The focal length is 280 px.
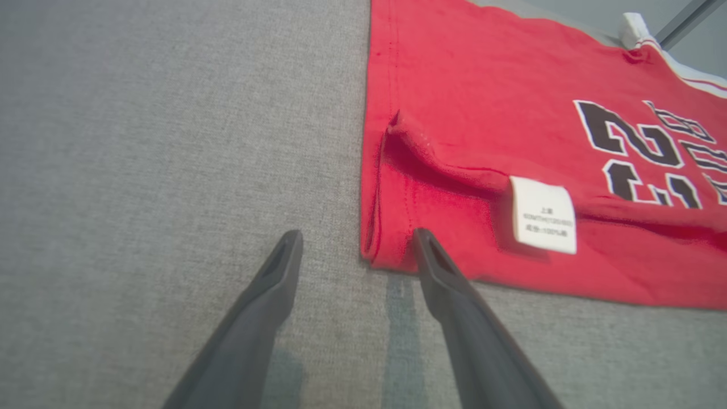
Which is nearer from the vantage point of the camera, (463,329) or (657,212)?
(463,329)

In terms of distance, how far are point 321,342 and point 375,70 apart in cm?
14.8

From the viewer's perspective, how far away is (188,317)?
0.096m

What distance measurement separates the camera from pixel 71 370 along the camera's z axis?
0.084 metres

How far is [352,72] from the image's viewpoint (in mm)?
163

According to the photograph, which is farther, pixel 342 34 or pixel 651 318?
pixel 342 34

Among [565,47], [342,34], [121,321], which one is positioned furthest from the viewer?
[565,47]

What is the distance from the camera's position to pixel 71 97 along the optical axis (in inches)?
4.84

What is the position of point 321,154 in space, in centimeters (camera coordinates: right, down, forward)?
(-2.1, -3.0, 13.3)

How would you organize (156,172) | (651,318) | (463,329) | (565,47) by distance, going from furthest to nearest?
(565,47), (651,318), (156,172), (463,329)

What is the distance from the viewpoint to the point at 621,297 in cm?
13.1

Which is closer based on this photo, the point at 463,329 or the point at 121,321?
the point at 463,329

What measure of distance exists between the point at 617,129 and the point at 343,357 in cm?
22.5

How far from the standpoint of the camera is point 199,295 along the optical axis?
100 mm

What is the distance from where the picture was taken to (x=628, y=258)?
136 millimetres

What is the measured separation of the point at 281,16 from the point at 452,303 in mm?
201

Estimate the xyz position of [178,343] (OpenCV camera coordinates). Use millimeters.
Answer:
(-64, 44, 93)

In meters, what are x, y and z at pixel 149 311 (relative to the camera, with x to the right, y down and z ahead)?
(-0.076, 0.033, 0.095)

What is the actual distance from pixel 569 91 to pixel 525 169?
11.7cm

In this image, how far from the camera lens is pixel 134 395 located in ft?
0.282

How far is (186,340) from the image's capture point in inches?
3.70

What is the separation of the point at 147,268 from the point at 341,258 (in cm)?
7.2

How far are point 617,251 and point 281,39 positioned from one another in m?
0.220
